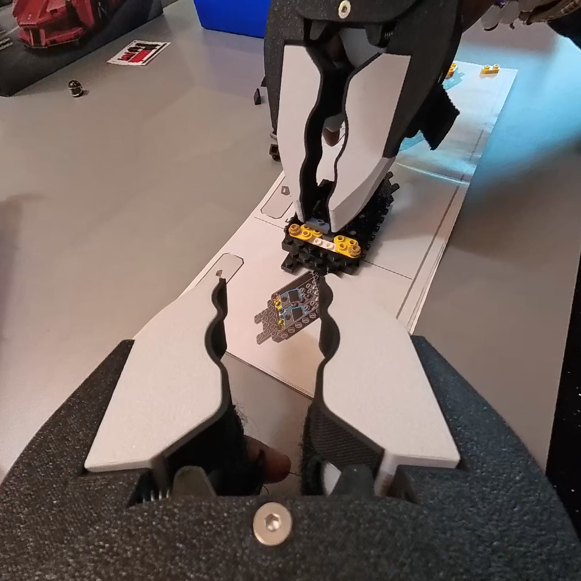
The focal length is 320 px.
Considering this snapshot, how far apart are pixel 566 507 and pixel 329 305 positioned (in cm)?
13.2

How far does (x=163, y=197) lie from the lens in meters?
0.25

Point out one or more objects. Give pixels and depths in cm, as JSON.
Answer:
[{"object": "assembly", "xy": [321, 253], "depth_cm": 20.2}, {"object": "sticker", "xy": [138, 53], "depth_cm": 40.1}, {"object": "booklet", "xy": [430, 233], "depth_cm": 21.9}]

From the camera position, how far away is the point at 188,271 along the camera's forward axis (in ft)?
0.68

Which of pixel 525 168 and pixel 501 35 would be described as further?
pixel 501 35

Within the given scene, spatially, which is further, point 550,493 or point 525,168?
point 525,168

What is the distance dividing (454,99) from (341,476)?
355 millimetres

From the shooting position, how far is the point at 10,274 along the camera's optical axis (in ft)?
0.68

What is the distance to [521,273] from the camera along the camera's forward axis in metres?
0.20

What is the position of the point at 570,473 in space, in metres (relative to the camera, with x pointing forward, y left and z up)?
(0.141, -0.118, -0.078)

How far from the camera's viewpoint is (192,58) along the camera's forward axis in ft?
1.27

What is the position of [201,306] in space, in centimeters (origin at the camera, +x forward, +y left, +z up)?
(10.5, 3.0, -0.5)

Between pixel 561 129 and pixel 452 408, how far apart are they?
1.041ft

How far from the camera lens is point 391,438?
6.6 centimetres

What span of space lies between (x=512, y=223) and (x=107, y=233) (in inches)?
10.96

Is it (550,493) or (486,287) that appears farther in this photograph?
(486,287)

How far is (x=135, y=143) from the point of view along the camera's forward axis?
29.1cm

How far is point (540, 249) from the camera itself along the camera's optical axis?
210 millimetres
